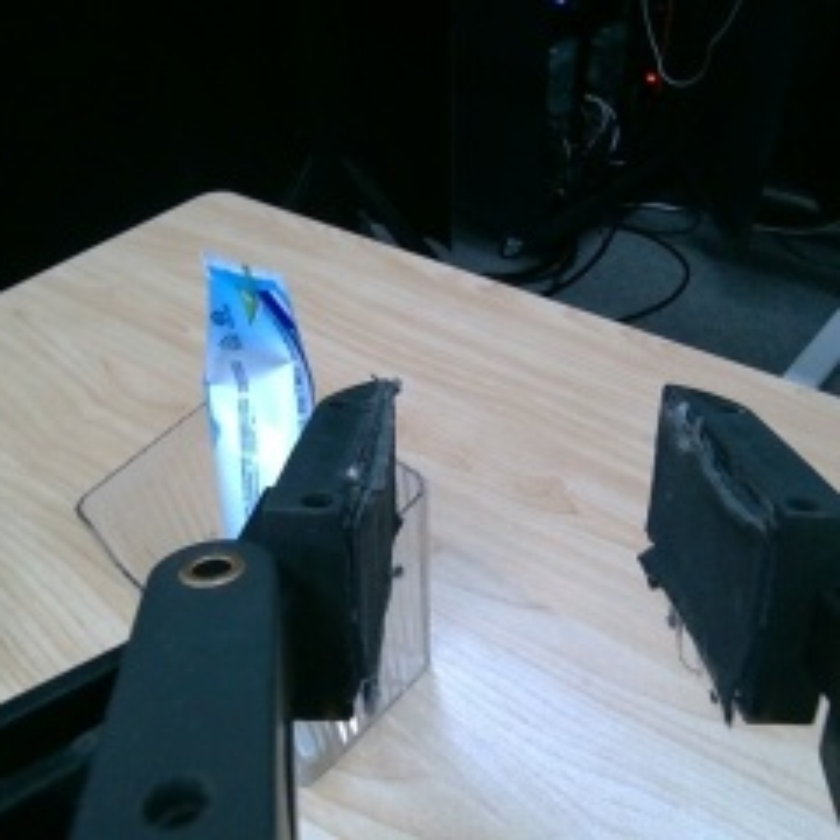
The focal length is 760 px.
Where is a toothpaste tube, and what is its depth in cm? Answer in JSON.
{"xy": [257, 372], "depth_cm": 29.4}
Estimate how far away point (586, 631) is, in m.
0.358
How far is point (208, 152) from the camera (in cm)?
134.1
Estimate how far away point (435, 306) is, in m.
0.570
